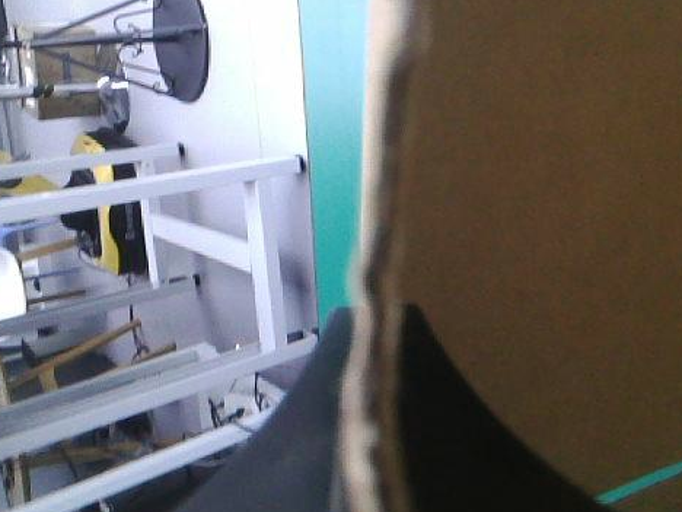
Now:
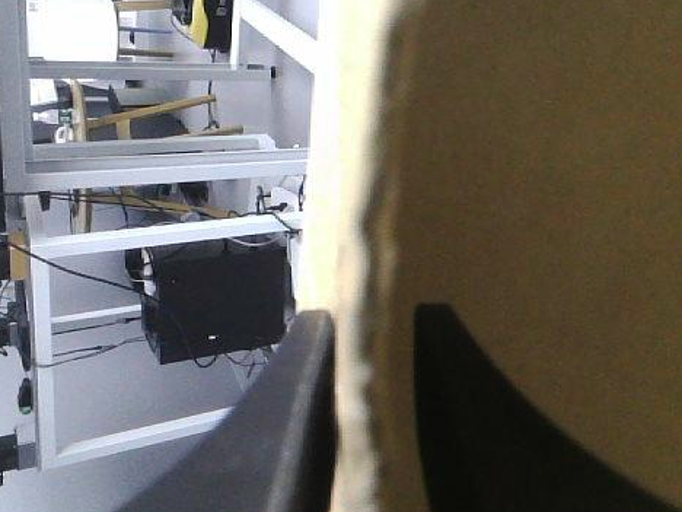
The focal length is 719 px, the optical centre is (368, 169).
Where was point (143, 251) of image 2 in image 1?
[101, 504]
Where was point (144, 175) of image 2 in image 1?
[83, 422]
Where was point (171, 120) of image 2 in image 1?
[96, 358]
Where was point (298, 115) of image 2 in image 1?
[233, 316]
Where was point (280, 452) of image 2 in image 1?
on the gripper
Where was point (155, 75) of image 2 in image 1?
[68, 316]
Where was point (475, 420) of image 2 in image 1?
on the gripper
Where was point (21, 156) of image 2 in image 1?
out of view
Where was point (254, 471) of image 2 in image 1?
on the gripper
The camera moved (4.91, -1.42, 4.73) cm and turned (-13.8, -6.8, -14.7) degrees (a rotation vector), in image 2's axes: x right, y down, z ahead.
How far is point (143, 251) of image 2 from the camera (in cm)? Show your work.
Match in image 1: (101, 504)
Lens distortion: small
With the camera's turn undone = (101, 504) rotated by (13.8, 6.8, 14.7) degrees = (161, 246)
Parallax in x = 161 − 143 = 18 px
Pixels from centre = 161 − 368 = -207 px
Depth = (focal length × move right − pixels from centre × move ahead) / parallax = (719 × 4.91 − (-207) × 4.73) / 18 = (3530.29 − (-979.11)) / 18 = 4509.4 / 18 = 250.5 cm
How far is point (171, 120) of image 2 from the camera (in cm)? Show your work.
Match in image 1: (96, 358)
Lens distortion: small
With the camera's turn undone = (96, 358) rotated by (13.8, 6.8, 14.7) degrees = (179, 119)
Parallax in x = 179 − 171 = 8 px, too small to triangulate
Depth ≈ 476.1 cm
